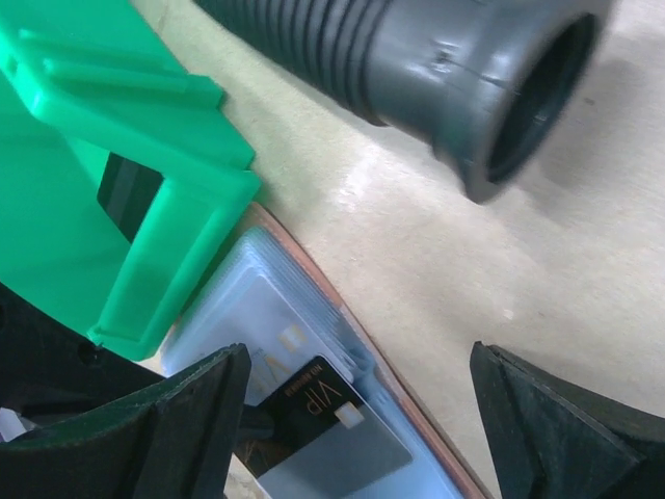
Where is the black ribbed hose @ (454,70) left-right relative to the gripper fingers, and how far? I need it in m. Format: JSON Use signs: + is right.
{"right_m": 0.020}

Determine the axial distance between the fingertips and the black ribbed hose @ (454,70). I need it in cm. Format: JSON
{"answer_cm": 0.8}

